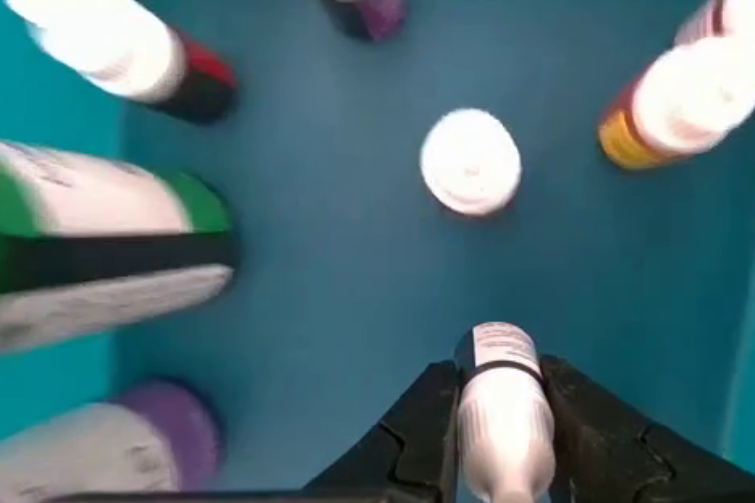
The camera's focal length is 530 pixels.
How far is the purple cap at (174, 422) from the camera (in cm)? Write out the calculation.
Real span: about 2.9 cm
Opposite edges: (144, 385), (214, 473)
Span in pixels = sqrt((214 - 144)^2 + (473 - 385)^2) = 112 px
Depth = focal length * real span / span in pixels = 530 * 2.9 / 112 = 13.7 cm
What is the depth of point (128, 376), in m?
0.14
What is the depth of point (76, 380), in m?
0.13
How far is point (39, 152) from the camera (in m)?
0.08
